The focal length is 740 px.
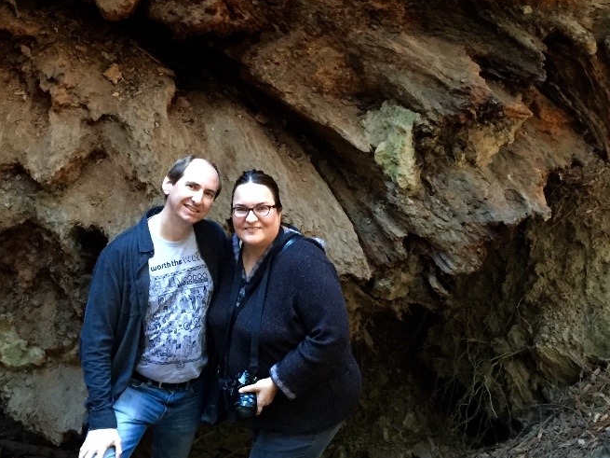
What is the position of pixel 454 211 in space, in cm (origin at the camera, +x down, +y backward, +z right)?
(-11, -465, 90)

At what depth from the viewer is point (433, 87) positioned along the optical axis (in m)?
4.47

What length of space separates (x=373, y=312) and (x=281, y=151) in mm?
1520

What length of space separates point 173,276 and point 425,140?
1983 millimetres

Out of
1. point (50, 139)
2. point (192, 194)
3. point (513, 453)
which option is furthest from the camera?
point (513, 453)

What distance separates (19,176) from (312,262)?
1975mm

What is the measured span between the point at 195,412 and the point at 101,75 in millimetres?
2061

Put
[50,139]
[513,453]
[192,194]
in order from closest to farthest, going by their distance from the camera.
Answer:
[192,194], [50,139], [513,453]

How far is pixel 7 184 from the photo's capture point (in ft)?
13.5

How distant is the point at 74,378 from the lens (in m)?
4.41

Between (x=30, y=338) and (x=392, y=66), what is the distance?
2.72m

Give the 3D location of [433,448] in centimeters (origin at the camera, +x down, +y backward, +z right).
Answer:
(168, -592, 97)

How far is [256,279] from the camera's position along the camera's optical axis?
3.27 metres

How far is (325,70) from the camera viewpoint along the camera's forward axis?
4.54 meters

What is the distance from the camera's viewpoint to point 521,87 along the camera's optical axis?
15.8 feet

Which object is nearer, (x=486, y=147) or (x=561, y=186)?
(x=486, y=147)

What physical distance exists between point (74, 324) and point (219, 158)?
1324 mm

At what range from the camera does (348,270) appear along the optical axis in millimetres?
4486

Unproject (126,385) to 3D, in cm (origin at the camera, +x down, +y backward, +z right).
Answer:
(70, -329, -80)

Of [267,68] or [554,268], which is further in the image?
[554,268]

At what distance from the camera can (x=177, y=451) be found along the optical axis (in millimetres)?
3553

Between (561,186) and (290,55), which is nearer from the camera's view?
(290,55)

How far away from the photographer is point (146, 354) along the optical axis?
333 centimetres
